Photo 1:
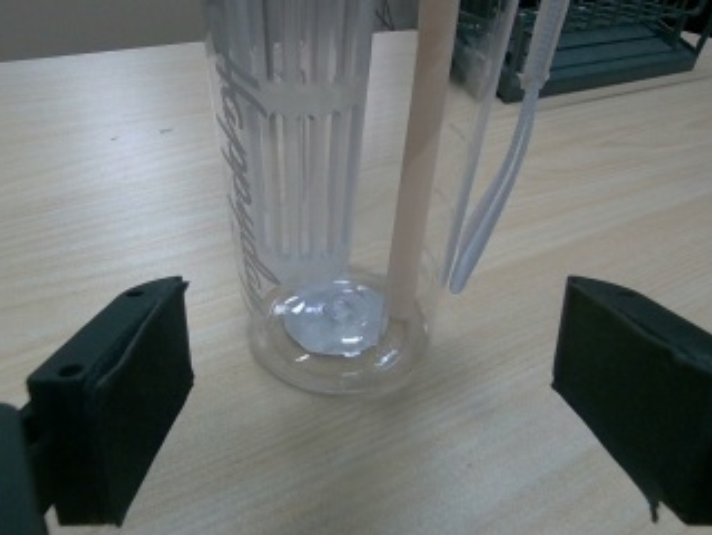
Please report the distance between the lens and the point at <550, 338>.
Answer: 19.0 centimeters.
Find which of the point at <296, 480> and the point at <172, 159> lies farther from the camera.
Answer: I'd go with the point at <172, 159>.
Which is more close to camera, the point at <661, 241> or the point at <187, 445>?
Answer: The point at <187, 445>.
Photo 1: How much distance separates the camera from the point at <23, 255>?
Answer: Depth: 21.0 centimeters.
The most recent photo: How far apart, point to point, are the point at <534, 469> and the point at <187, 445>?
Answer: 10.4 centimeters
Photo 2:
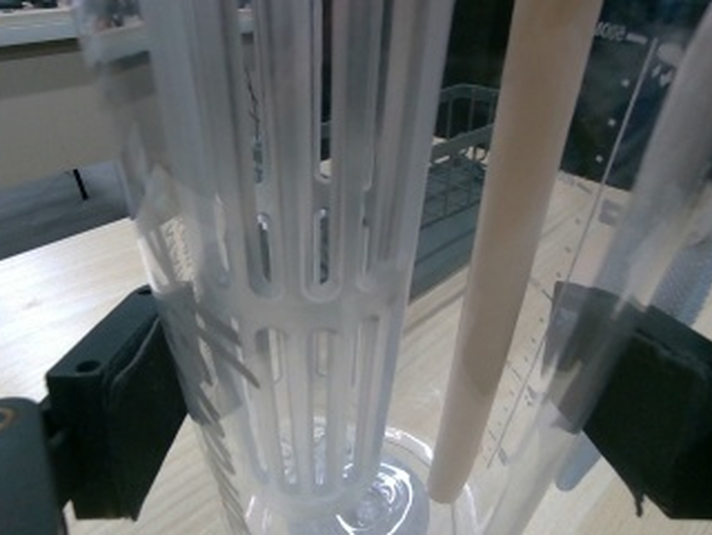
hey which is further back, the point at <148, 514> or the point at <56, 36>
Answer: The point at <56, 36>, it's more distant.
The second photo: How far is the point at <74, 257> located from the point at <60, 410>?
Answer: Around 37.5 centimeters, point to point.
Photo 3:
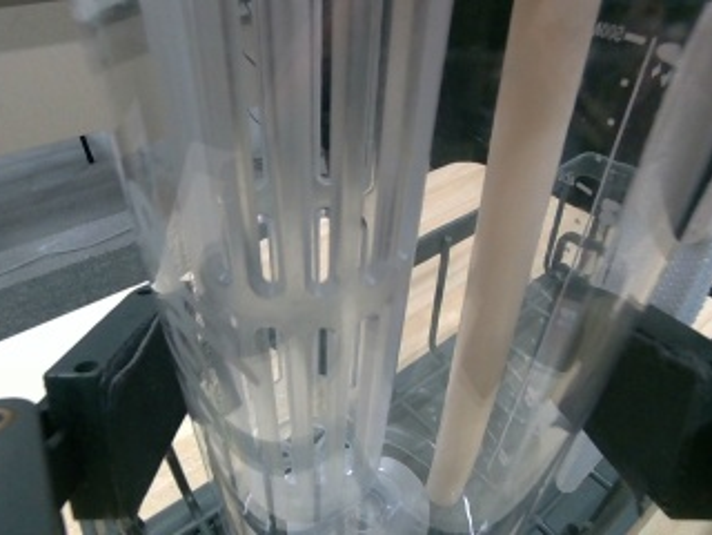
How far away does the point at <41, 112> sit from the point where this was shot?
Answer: It's 118.1 centimeters away.
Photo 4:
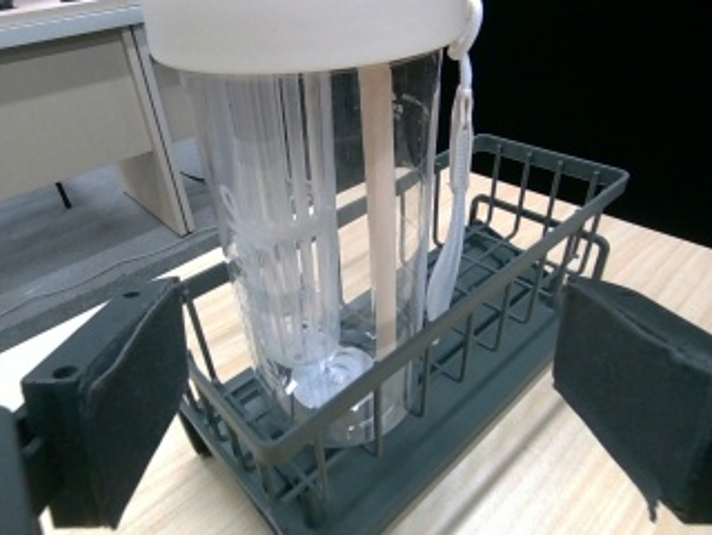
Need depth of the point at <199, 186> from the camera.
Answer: 191.6 centimeters from the camera.
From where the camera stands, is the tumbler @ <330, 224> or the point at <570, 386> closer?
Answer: The point at <570, 386>, by the look of it.
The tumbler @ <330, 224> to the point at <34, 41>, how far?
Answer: Around 135.4 centimeters.
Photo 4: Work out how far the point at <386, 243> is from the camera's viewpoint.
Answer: I'd estimate 14.4 centimeters.
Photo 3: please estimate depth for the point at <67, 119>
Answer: It's about 123.0 centimeters away.
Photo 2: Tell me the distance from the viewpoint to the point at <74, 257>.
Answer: The point at <74, 257> sits about 38.6 centimeters away.
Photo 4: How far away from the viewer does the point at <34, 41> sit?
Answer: Estimated at 111.8 centimeters.
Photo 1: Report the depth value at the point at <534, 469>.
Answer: It's 14.5 centimeters away.
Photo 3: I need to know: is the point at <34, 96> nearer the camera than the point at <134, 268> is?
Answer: yes
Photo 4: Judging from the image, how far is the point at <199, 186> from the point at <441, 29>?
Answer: Roughly 193.3 centimeters in a straight line.
